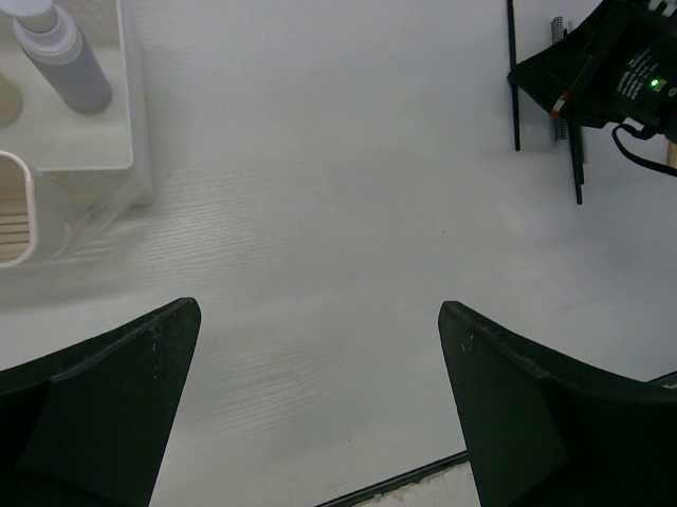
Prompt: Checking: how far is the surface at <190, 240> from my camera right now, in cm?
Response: about 30.1 centimetres

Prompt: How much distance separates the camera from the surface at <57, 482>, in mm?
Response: about 75 millimetres

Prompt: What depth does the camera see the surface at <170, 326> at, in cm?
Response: about 12.5 centimetres

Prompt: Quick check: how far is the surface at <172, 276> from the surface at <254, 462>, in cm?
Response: about 15.0 centimetres

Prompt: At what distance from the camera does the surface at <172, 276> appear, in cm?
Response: about 29.6 centimetres

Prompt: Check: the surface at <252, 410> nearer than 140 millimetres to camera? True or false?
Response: false

